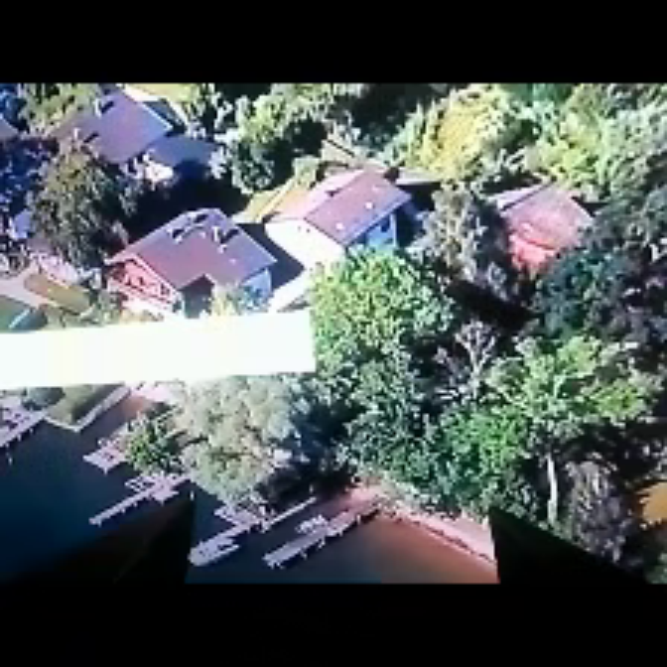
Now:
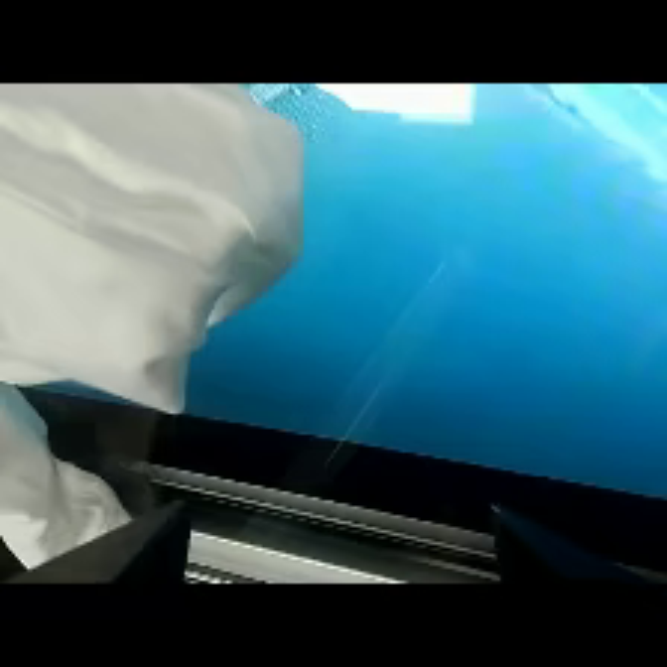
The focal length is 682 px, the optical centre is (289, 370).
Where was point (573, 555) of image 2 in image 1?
on the gripper
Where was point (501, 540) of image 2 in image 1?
on the gripper
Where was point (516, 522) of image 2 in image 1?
on the gripper
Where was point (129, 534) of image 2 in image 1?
on the gripper
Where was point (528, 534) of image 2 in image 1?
on the gripper
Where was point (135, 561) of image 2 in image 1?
on the gripper
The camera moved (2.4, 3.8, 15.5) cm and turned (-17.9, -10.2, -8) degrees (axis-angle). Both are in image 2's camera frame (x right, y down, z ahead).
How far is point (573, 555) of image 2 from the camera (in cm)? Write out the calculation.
Same point in image 1: it moves with the camera, so can't triangulate
Depth ≈ 12.9 cm
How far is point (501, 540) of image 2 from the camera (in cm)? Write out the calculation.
Same point in image 1: it moves with the camera, so can't triangulate
Depth ≈ 15.4 cm
